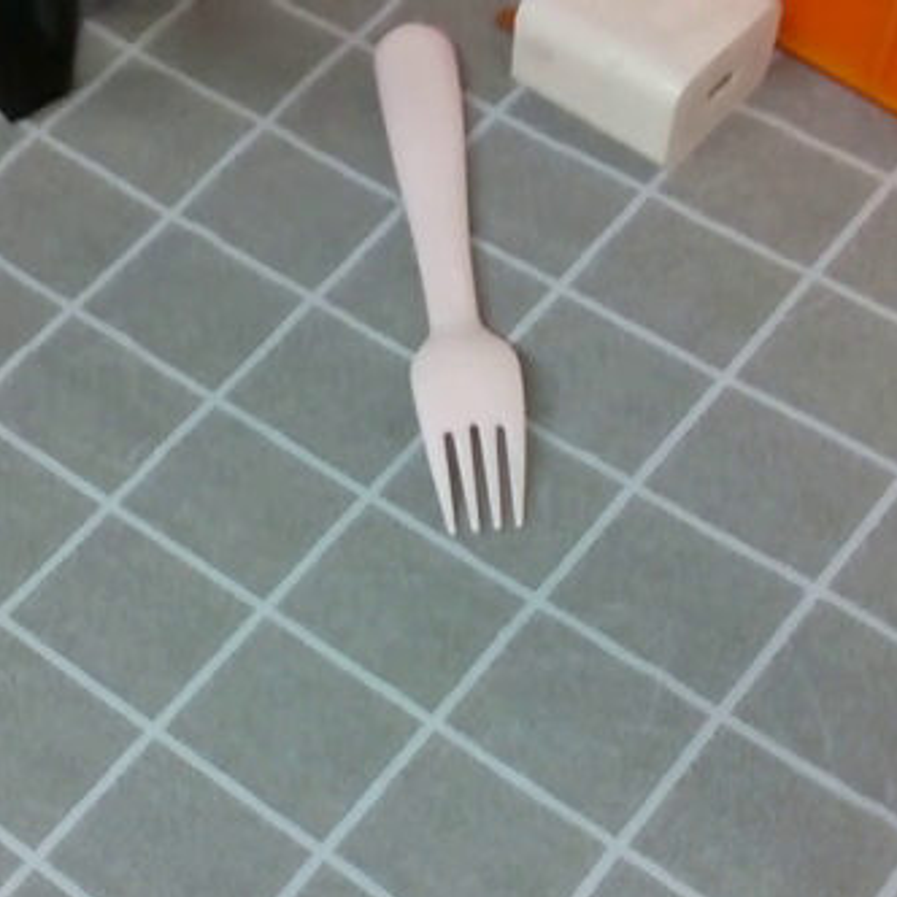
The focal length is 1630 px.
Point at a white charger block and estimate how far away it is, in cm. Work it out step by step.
Location: (652, 68)
Edges: (517, 83), (757, 83)
Apparent span = 757 - 517 = 240 px
Physical span ≈ 6.3 cm
Depth = focal length * physical span / apparent span = 1630 * 6.3 / 240 = 42.8 cm
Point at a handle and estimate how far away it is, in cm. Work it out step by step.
Location: (417, 55)
Edges: (398, 180), (465, 169)
Apparent span = sqrt((465 - 398)^2 + (180 - 169)^2) = 68 px
Physical span ≈ 1.8 cm
Depth = focal length * physical span / apparent span = 1630 * 1.8 / 68 = 43.1 cm
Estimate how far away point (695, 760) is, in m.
0.362
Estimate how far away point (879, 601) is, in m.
0.378
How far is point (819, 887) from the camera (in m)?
0.348
